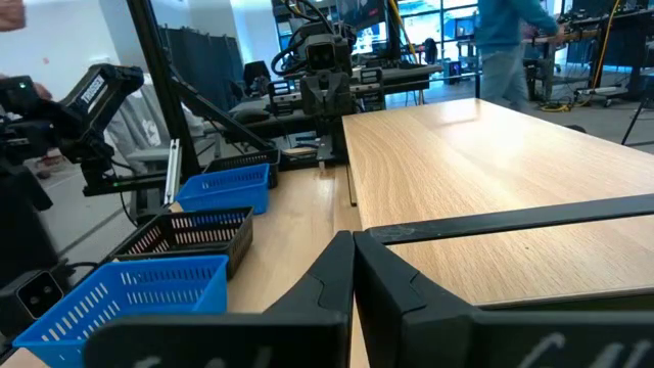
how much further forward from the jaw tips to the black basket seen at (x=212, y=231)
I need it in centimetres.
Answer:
About 35.5 centimetres
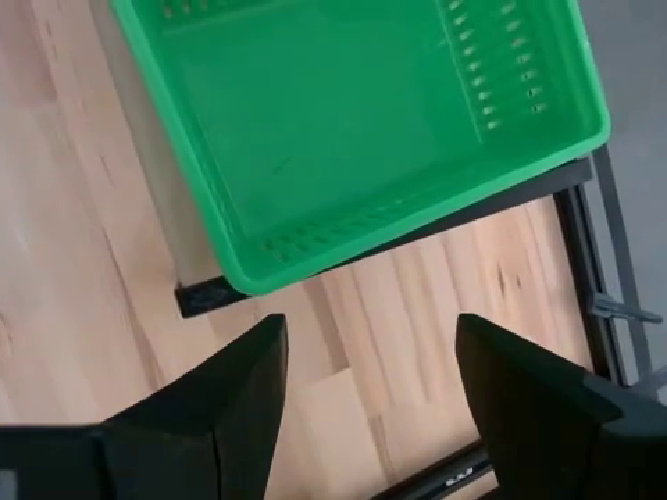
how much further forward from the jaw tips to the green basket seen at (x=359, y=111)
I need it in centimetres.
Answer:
About 12.1 centimetres
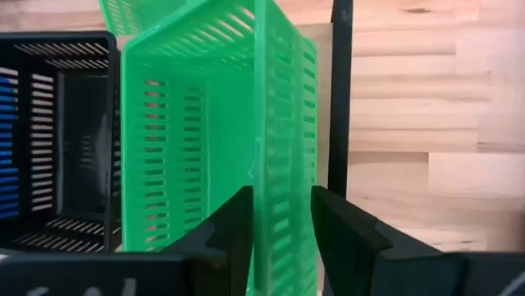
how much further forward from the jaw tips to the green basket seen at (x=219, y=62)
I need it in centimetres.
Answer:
About 8.4 centimetres
